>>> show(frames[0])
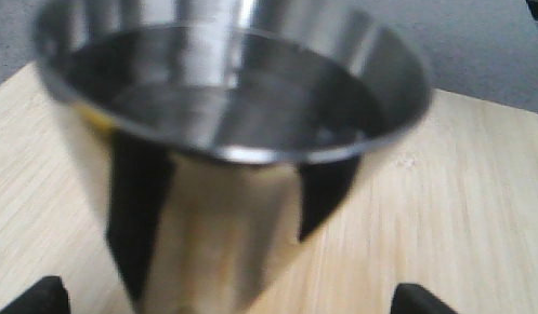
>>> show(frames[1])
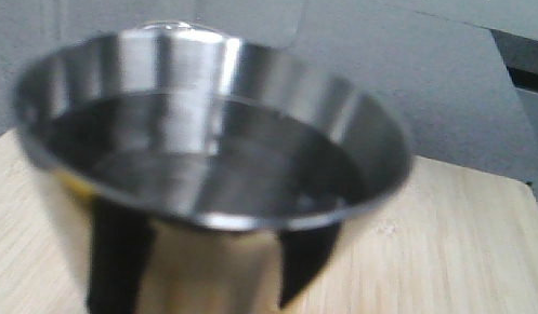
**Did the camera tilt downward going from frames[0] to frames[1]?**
No

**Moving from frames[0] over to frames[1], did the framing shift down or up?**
Up

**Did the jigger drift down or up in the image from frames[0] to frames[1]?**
Down

